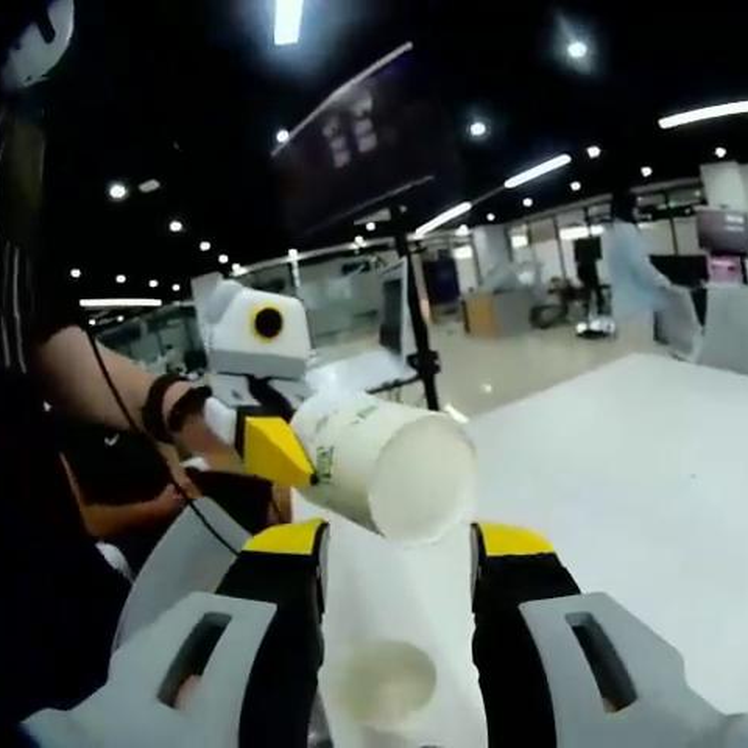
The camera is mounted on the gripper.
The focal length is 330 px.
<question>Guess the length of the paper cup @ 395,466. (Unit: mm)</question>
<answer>76</answer>
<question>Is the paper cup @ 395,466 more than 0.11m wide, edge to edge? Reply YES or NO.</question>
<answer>NO</answer>
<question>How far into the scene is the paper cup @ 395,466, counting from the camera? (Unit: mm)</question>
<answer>116</answer>
